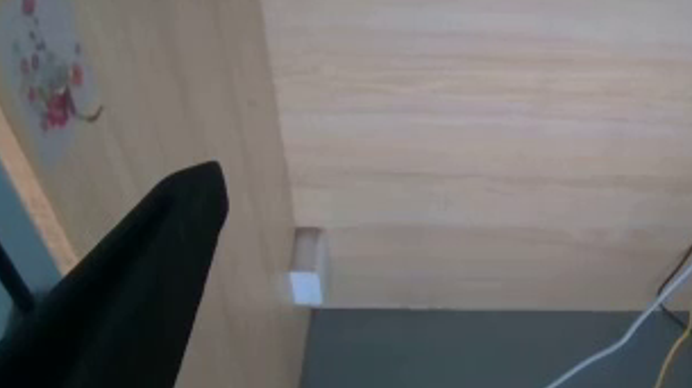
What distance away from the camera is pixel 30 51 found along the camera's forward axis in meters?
0.38

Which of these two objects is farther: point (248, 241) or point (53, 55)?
point (248, 241)

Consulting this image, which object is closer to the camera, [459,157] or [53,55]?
[53,55]

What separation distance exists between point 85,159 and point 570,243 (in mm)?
822

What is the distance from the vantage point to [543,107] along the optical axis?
92.4 centimetres

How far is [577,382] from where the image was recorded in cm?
114.1

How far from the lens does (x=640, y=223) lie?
1.06m

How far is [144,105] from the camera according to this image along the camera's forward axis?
0.52m

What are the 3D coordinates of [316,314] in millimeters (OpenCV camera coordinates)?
(-40, 194, 1252)

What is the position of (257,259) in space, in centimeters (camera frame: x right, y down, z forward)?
(-9.1, 7.3, 86.6)

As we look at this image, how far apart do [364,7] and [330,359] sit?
0.57 meters

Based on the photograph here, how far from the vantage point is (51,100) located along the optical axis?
0.40 m

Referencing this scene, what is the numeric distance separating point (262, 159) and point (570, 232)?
0.47 meters

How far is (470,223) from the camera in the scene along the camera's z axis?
108.8 centimetres

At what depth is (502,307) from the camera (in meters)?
1.23

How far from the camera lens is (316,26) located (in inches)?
34.34

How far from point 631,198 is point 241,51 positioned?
0.57 m

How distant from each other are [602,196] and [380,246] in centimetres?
33.0

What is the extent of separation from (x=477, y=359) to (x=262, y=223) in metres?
0.47

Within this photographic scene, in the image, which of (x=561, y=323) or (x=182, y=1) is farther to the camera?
(x=561, y=323)

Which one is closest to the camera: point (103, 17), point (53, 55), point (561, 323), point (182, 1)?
point (53, 55)

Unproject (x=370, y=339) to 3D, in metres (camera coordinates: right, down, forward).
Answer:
(0.045, 0.230, 1.217)

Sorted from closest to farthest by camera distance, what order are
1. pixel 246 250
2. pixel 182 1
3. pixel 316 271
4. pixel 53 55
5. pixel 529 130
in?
pixel 53 55
pixel 182 1
pixel 246 250
pixel 529 130
pixel 316 271
